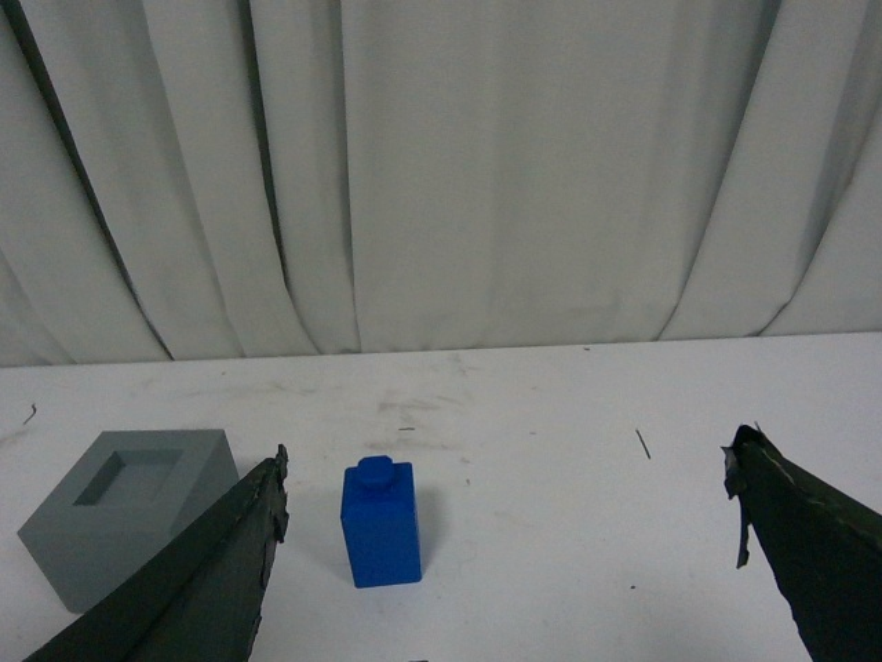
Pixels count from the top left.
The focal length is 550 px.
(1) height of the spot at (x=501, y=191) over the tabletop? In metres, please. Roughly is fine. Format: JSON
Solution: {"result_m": 0.19}
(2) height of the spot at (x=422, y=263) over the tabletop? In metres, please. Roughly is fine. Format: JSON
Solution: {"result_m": 0.12}
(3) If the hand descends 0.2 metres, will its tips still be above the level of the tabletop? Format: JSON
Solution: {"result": true}
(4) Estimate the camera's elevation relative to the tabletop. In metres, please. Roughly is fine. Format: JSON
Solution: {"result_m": 0.33}
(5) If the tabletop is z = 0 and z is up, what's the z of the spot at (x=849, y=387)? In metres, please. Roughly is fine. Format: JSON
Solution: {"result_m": 0.00}
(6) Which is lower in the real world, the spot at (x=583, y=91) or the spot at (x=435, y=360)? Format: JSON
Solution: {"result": "spot at (x=435, y=360)"}
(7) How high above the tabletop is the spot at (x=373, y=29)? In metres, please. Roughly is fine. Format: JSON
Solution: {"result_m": 0.32}
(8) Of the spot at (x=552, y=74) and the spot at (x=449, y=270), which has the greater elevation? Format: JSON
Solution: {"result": "spot at (x=552, y=74)"}
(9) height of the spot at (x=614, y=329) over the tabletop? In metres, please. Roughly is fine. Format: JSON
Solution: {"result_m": 0.02}
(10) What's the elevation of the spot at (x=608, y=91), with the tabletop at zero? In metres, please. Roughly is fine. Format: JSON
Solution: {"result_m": 0.27}
